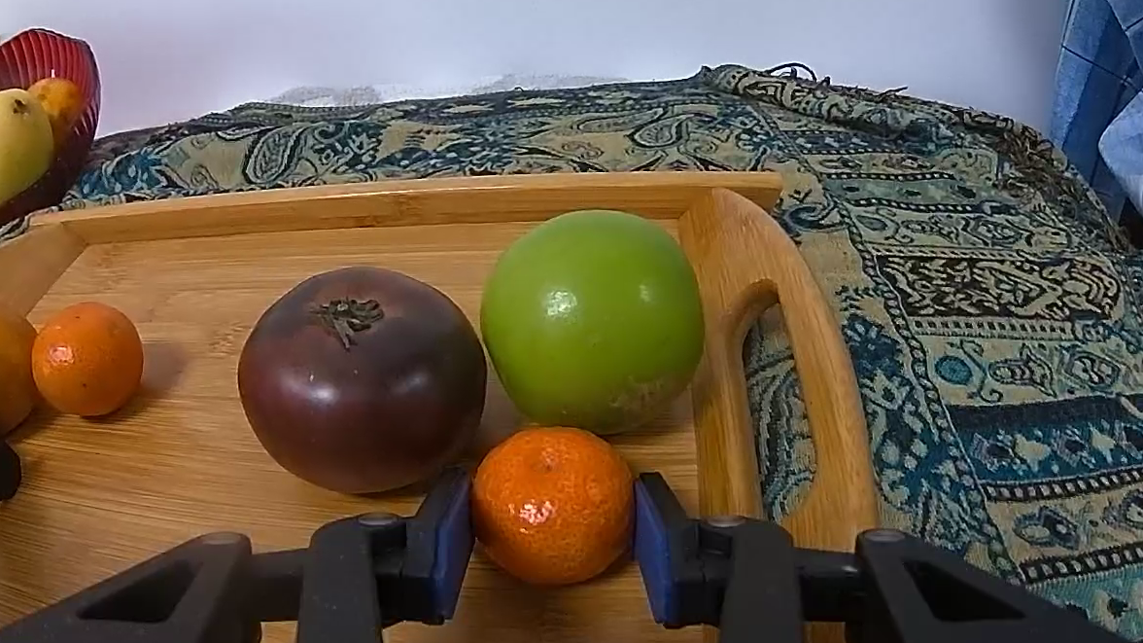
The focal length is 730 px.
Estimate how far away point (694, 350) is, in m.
0.18
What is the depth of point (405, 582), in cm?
9.4
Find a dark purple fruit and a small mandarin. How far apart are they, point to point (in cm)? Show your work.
Dark purple fruit: at (362, 376), depth ≈ 16.7 cm
Small mandarin: at (554, 505), depth ≈ 14.5 cm
Difference in the image plane ≈ 5.1 cm
Depth difference = 16.7 - 14.5 = 2.2 cm
Total distance = √(difference in the image plane² + depth difference²) = √(5.1² + 2.2²) = 5.6 cm
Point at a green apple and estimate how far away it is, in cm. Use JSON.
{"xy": [591, 316], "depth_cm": 16.9}
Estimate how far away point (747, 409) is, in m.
0.20
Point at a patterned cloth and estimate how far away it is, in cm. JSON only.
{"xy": [998, 324], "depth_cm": 23.3}
